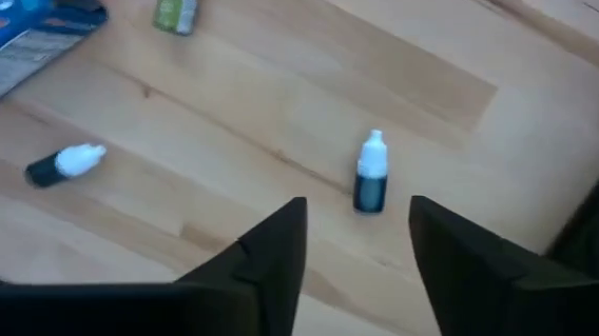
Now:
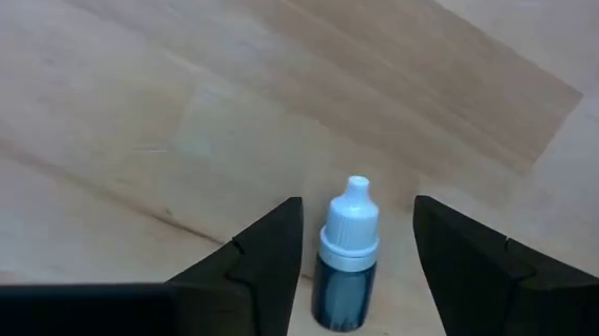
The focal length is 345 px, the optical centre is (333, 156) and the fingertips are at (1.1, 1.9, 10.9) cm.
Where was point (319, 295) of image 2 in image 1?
[357, 194]
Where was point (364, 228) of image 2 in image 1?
[379, 155]
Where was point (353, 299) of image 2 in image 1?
[375, 195]
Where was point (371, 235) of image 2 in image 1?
[384, 159]
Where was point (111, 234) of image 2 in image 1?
[250, 164]
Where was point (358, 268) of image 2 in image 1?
[377, 176]
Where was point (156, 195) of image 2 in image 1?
[275, 142]
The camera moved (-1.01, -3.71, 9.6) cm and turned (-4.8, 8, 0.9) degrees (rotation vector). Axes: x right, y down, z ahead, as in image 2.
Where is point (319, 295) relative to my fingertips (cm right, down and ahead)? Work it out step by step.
In image 1: (357, 194)
Lens distortion: small
Corrected for the turn = (357, 194) rotated by (4.8, -8, -0.9) degrees = (309, 165)
Disparity in y = 165 - 295 = -130 px
Pixels from centre = 165 - 156 = 9 px
Depth = (focal length × move down - pixels from centre × move ahead) / disparity = (345 × (-3.71) - 9 × 9.6) / (-130) = (-1279.95 - 86.4) / (-130) = -1366.35 / (-130) = 10.5 cm
Right of the camera = (x - centre x) × depth / focal length = (319 - 333) × 10.5 / 345 = -0.4 cm
Down from the camera = (y - centre y) × depth / focal length = (295 - 156) × 10.5 / 345 = 4.2 cm
From the fingertips = (right, down, depth) - fingertips = (-0.4, 4.2, 10.5) - (1.1, 1.9, 10.9) = (-1.5, 2.3, -0.4) cm
Between the fingers? no
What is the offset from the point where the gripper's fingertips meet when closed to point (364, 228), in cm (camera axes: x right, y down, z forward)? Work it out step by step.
In image 1: (379, 155)
Lens distortion: small
Corrected for the turn = (379, 155) rotated by (4.8, -8, -0.9) degrees = (330, 126)
Disparity in y = 126 - 228 = -102 px
Pixels from centre = 126 - 156 = -30 px
Depth = (focal length × move down - pixels from centre × move ahead) / disparity = (345 × (-3.71) - (-30) × 9.6) / (-102) = (-1279.95 - (-288)) / (-102) = -991.95 / (-102) = 9.7 cm
Right of the camera = (x - centre x) × depth / focal length = (364 - 333) × 9.7 / 345 = 0.9 cm
Down from the camera = (y - centre y) × depth / focal length = (228 - 156) × 9.7 / 345 = 2.0 cm
From the fingertips = (right, down, depth) - fingertips = (0.9, 2.0, 9.7) - (1.1, 1.9, 10.9) = (-0.2, 0.1, -1.2) cm
Between the fingers? yes
